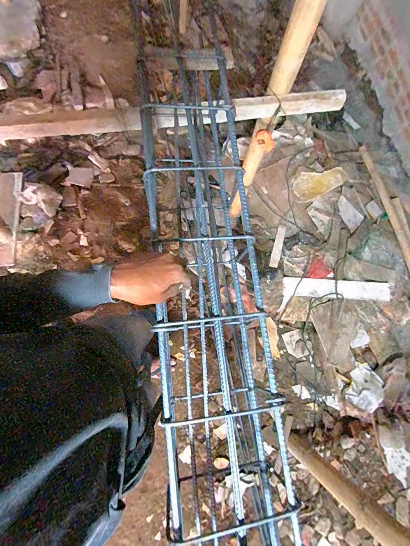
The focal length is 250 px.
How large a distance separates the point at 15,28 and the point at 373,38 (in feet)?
7.41

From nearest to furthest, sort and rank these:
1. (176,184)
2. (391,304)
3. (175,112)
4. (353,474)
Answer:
(176,184) < (175,112) < (353,474) < (391,304)

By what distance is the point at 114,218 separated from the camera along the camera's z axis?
4.909 ft

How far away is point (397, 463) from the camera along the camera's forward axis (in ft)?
4.09

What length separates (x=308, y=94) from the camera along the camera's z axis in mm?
771

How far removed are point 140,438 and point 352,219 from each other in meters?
1.52

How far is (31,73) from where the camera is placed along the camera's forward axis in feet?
5.45

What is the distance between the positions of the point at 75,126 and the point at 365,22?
83.18 inches

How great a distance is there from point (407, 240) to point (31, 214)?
219.5 centimetres

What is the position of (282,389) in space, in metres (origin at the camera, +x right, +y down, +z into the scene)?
(0.398, 0.602, 1.301)

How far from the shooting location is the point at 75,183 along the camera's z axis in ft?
5.01

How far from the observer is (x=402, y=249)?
1542 mm

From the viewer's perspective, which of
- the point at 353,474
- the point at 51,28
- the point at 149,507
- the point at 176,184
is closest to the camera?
the point at 176,184

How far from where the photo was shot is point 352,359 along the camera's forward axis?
1.30 meters

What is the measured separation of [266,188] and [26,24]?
5.837 feet

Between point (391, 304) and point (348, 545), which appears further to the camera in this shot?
point (391, 304)

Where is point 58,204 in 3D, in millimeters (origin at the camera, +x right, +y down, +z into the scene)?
(-846, -392, 1455)

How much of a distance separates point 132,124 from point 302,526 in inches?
67.89

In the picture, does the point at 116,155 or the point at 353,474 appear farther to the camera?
the point at 116,155

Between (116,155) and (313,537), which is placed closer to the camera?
(313,537)

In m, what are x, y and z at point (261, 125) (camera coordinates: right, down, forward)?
(0.198, -0.518, 0.888)

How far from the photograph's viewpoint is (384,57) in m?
1.66

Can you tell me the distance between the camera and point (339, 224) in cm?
145.3
